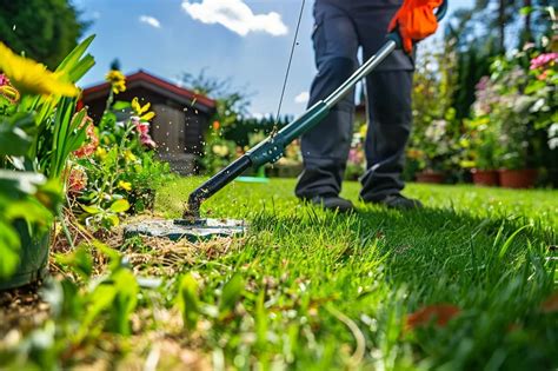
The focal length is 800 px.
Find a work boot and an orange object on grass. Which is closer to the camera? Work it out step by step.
Work boot: pixel (399, 201), depth ≈ 289.9 cm
Orange object on grass: pixel (432, 315), depth ≈ 136.5 cm
Comparison: 136.5 < 289.9
Closer: orange object on grass
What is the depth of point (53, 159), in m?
1.602
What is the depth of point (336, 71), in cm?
279.4
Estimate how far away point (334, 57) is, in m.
2.807
